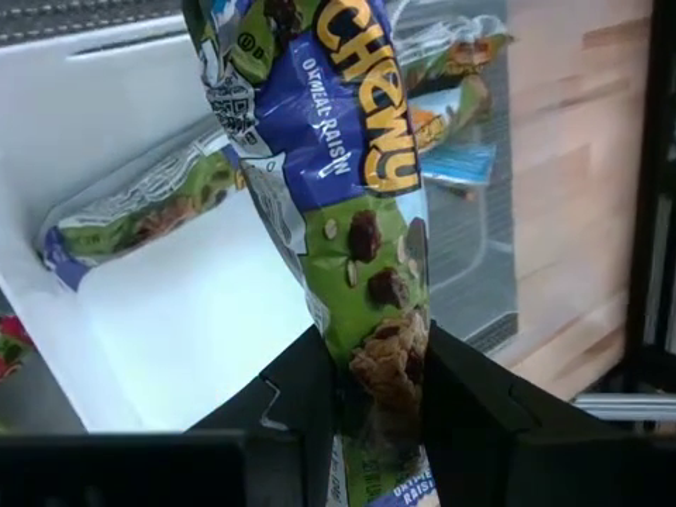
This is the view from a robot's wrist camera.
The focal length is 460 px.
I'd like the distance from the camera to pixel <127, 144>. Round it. 20 cm from the camera.
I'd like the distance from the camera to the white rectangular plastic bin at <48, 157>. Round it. 18 cm from the camera.
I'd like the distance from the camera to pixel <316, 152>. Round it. 8 cm from the camera.
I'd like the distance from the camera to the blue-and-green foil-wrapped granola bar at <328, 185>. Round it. 8 cm from the camera.
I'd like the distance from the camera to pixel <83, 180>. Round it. 19 cm from the camera.
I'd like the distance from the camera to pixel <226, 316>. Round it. 25 cm from the camera.
